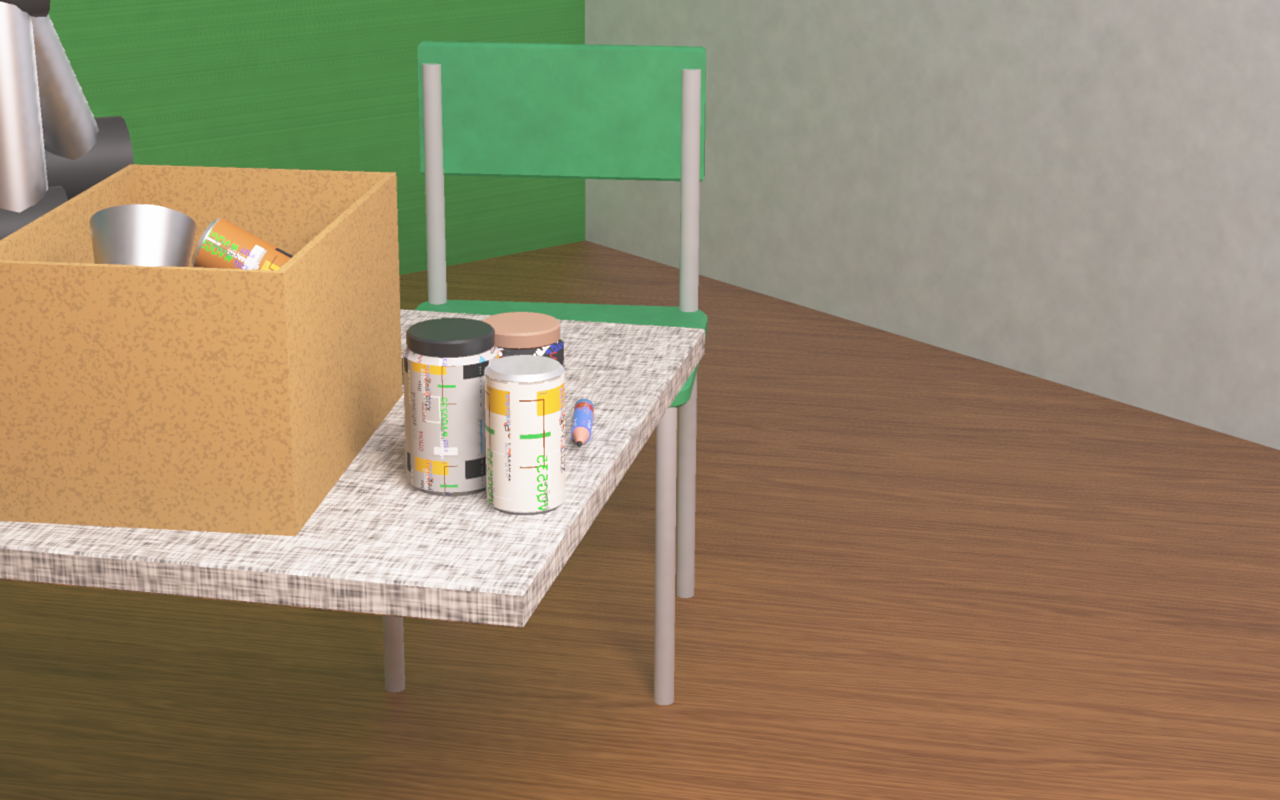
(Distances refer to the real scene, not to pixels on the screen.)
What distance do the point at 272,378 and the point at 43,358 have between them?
0.19 m

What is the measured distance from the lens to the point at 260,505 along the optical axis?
1764 mm

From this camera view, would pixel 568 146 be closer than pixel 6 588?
Yes

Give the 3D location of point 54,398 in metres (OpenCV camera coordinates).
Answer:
(-0.472, -0.001, 1.758)

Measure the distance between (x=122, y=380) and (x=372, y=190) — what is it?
0.34 metres

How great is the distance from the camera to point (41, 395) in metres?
1.76

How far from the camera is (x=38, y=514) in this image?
70.55 inches

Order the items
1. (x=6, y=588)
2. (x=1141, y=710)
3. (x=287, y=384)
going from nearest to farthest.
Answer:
(x=287, y=384)
(x=1141, y=710)
(x=6, y=588)

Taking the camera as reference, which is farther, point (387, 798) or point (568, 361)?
point (387, 798)

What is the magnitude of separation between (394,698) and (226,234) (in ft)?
4.03

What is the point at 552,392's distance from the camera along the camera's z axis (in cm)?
178.9

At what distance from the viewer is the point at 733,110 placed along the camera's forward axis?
5.07 metres

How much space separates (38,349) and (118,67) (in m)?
3.06

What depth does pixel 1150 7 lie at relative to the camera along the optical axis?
4102 mm

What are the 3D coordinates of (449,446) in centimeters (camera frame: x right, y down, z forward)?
(-16.0, 3.9, 183.8)

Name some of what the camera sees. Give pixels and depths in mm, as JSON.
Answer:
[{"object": "jar", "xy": [447, 404], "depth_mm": 1827}, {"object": "can", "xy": [525, 434], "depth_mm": 1790}]

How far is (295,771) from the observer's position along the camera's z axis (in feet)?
9.30

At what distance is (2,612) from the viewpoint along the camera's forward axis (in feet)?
10.90
